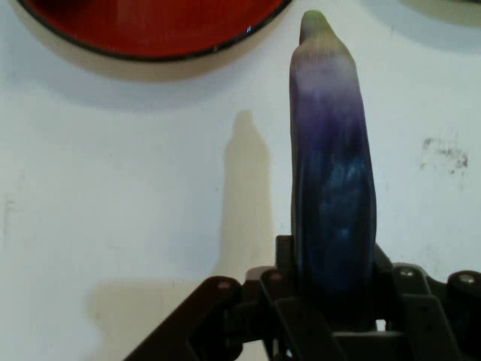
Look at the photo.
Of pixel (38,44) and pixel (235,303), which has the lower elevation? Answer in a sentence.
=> The one that's lower is pixel (38,44).
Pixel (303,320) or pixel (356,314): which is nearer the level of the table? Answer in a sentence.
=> Of pixel (303,320) and pixel (356,314), pixel (356,314) is lower.
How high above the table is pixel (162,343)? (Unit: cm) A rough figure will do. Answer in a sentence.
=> Relative to the table, the height of pixel (162,343) is 22 centimeters.
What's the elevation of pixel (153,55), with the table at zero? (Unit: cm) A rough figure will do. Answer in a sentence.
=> Relative to the table, the height of pixel (153,55) is 4 centimeters.
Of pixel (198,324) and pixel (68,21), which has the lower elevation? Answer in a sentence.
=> The one that's lower is pixel (68,21).
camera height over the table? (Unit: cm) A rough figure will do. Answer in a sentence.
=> The lens's height over the table is 33 centimeters.
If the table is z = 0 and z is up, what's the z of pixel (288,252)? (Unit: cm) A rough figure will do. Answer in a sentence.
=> Pixel (288,252) is 16 centimeters above the table.
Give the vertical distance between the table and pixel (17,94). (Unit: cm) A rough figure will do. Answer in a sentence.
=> Relative to the table, the height of pixel (17,94) is 0 centimeters.
